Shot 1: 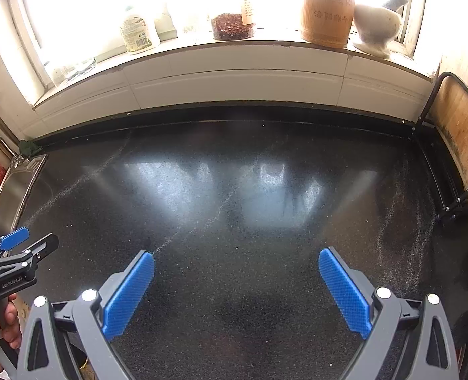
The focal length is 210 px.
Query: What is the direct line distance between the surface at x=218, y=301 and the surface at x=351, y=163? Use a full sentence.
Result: The vector from the surface at x=218, y=301 to the surface at x=351, y=163 has a length of 0.321 meters.
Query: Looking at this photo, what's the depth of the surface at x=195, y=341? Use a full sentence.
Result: The image puts the surface at x=195, y=341 at a depth of 0.213 meters.
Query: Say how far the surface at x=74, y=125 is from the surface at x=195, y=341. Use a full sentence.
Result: The surface at x=74, y=125 and the surface at x=195, y=341 are 0.648 meters apart.
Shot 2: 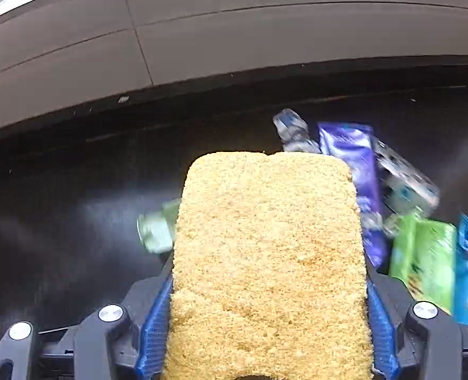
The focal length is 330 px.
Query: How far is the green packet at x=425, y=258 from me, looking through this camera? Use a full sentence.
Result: The range from the camera to the green packet at x=425, y=258 is 0.207 meters.
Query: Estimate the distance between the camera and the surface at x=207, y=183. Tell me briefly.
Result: The depth of the surface at x=207, y=183 is 0.114 meters.
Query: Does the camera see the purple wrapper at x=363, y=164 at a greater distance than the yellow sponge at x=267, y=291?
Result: Yes
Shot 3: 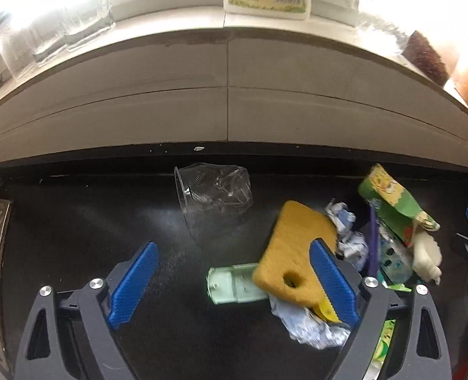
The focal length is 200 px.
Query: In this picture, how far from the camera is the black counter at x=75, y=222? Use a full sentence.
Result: From the lens, the black counter at x=75, y=222 is about 0.212 meters away.
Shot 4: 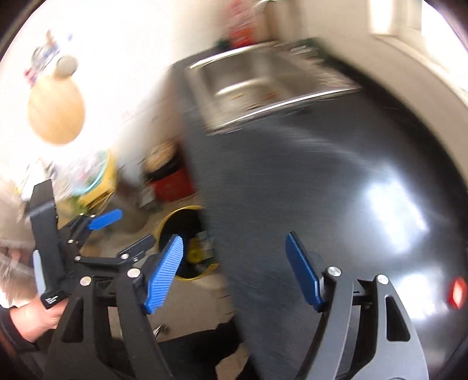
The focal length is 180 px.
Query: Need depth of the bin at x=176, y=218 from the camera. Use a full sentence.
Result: Measured from the camera, the bin at x=176, y=218 is 0.614 meters away.
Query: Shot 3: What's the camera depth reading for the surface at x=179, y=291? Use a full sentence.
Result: Along the camera's viewing axis, the surface at x=179, y=291 is 0.185 meters out.
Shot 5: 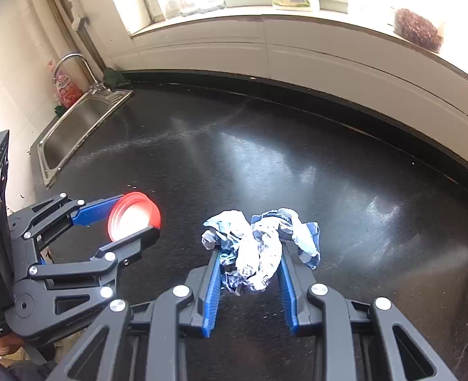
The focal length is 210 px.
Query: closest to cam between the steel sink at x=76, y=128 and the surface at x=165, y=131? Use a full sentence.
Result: Measured from the camera, the closer of the steel sink at x=76, y=128 and the surface at x=165, y=131 is the surface at x=165, y=131.
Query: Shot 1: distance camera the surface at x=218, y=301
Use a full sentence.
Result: Looking through the camera, the surface at x=218, y=301 is about 0.242 meters away.
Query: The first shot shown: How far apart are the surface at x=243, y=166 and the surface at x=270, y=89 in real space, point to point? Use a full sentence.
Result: From the surface at x=243, y=166 to the surface at x=270, y=89 it is 0.164 meters.
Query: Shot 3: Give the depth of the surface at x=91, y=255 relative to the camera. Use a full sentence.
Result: The distance from the camera to the surface at x=91, y=255 is 0.194 meters.
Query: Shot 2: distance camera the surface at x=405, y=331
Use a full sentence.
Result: The range from the camera to the surface at x=405, y=331 is 0.070 meters.
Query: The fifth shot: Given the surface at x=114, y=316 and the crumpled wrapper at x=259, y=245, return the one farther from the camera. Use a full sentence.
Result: Depth comparison of the surface at x=114, y=316 and the crumpled wrapper at x=259, y=245: the farther is the crumpled wrapper at x=259, y=245.
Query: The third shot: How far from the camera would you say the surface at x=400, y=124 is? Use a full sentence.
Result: Looking through the camera, the surface at x=400, y=124 is about 0.178 meters away.
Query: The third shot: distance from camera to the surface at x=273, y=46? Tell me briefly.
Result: The depth at the surface at x=273, y=46 is 0.123 meters.
